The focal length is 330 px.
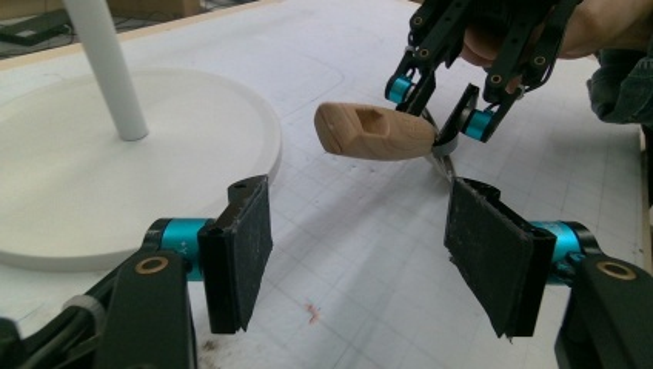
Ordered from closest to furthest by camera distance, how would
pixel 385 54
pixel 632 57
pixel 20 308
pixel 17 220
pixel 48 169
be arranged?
pixel 20 308
pixel 17 220
pixel 48 169
pixel 632 57
pixel 385 54

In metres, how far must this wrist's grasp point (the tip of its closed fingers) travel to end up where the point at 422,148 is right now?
0.075

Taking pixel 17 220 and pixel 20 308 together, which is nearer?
pixel 20 308

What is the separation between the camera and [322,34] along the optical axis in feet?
1.464

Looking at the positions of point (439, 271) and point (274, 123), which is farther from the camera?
point (274, 123)

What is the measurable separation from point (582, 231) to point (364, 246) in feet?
0.426

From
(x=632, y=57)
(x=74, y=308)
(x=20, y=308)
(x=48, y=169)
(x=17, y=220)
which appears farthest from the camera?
(x=632, y=57)

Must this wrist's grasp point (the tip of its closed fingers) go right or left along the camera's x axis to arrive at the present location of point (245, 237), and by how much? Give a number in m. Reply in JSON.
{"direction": "left", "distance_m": 0.030}

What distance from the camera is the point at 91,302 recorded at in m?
0.063

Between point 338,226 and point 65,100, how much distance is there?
232 millimetres

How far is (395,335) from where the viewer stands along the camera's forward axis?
0.162 metres

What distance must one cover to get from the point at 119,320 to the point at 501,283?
77 mm

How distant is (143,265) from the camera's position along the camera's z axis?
0.216 ft

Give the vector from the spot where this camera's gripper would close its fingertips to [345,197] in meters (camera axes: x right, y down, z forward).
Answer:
(0.003, 0.003, 0.115)

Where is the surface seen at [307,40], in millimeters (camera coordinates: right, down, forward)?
(-24, -182, 426)

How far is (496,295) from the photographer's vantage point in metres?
0.078

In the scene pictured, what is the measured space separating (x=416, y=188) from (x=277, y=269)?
4.64 inches

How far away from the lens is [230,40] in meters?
0.401

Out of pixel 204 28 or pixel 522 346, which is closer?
pixel 522 346

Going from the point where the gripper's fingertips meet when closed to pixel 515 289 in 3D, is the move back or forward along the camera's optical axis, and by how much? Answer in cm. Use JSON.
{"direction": "back", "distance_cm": 4.1}

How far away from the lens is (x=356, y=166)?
252mm

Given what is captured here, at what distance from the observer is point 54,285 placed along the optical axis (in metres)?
0.162

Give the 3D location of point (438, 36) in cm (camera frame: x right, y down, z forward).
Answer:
(6.5, -8.5, 19.2)

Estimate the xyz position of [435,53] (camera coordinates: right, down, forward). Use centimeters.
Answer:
(6.3, -7.5, 19.3)

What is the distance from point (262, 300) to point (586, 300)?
0.139m

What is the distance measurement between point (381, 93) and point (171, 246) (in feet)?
0.989

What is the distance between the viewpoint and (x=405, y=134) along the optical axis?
0.507ft
